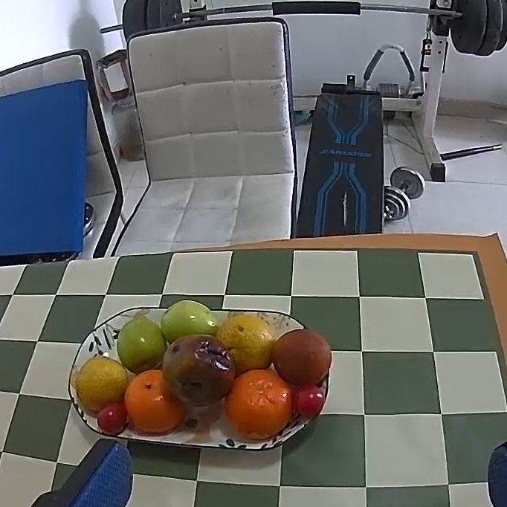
The bruised dark fruit at (198,369) width?
(a) 2 centimetres
(b) 6 centimetres
(c) 3 centimetres
(d) 1 centimetre
b
If I'm looking through this camera, how far away is the bruised dark fruit at (198,369)?
(a) 6 centimetres
(b) 38 centimetres
(c) 21 centimetres
(d) 11 centimetres
b
Compare the white chair at (210,130) with the brown-red fruit at (301,356): which one is closer to the camera?
(a) the brown-red fruit
(b) the white chair
a
